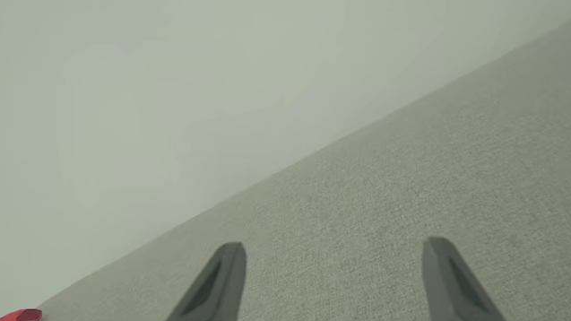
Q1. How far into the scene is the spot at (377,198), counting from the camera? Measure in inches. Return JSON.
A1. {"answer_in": 13.5}

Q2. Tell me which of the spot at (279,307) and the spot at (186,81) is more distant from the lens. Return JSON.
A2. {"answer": "spot at (186,81)"}

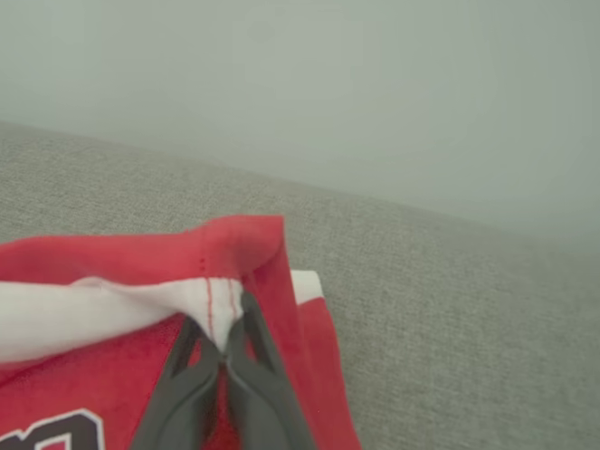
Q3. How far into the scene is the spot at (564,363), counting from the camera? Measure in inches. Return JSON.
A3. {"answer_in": 5.3}

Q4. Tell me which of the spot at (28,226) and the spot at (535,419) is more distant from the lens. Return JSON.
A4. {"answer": "spot at (28,226)"}

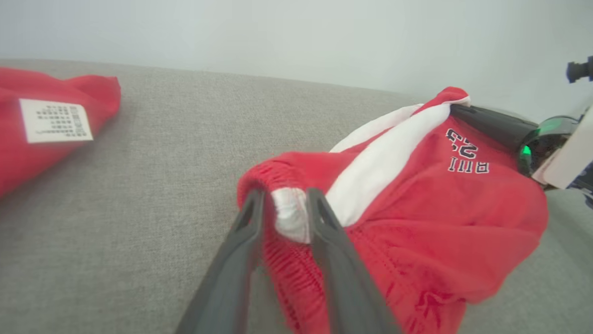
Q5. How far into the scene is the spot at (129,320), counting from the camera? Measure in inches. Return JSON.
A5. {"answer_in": 3.7}

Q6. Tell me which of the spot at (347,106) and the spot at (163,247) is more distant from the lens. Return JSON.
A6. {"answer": "spot at (347,106)"}

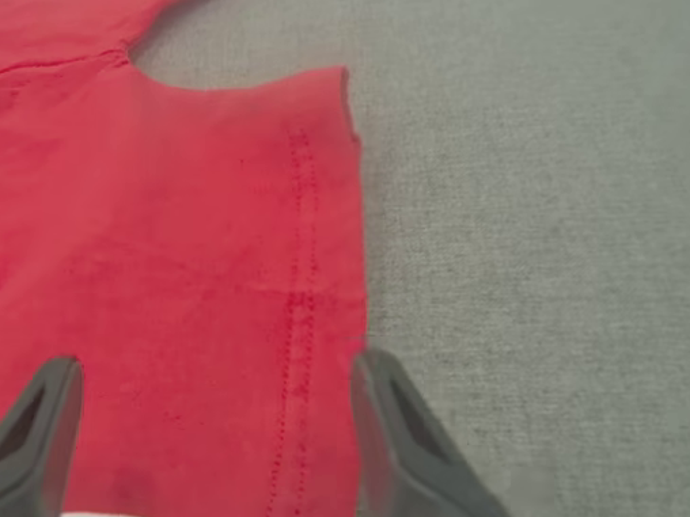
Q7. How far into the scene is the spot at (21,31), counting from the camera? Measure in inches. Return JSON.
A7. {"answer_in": 10.0}

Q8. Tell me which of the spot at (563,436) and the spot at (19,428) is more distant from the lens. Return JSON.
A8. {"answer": "spot at (563,436)"}

